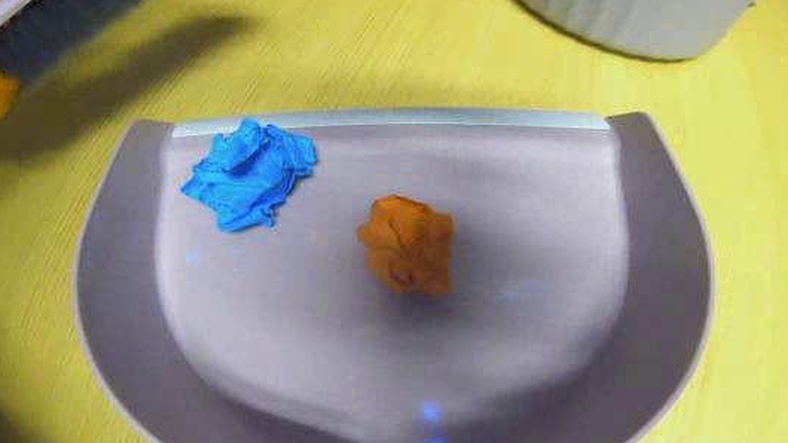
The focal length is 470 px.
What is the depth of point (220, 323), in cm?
16.7
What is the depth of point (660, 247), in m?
0.150
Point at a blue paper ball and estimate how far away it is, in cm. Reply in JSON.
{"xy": [249, 173], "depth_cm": 17.4}
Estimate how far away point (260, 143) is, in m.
0.170
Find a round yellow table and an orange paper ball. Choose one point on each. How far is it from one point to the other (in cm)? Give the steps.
Round yellow table: pixel (787, 347), depth ≈ 19.6 cm
Orange paper ball: pixel (408, 243), depth ≈ 17.2 cm
Offset in the image plane ≈ 21.9 cm
Depth offset = 19.6 − 17.2 = 2.4 cm
Straight-line distance = √(offset in the image plane² + depth offset²) = √(21.9² + 2.4²) = 22.0 cm
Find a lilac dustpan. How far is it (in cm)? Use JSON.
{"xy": [400, 376], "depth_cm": 16.2}
